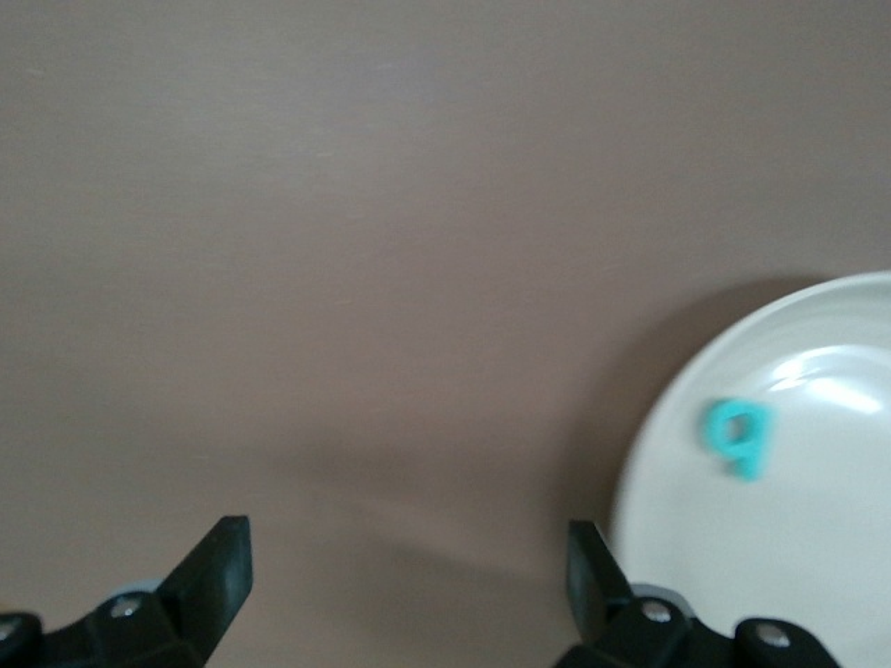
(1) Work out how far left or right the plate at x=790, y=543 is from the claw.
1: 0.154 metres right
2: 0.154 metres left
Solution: 1
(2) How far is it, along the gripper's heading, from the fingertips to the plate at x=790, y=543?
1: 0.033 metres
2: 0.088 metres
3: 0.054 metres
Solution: 3
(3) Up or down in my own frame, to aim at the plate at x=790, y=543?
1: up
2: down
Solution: 2
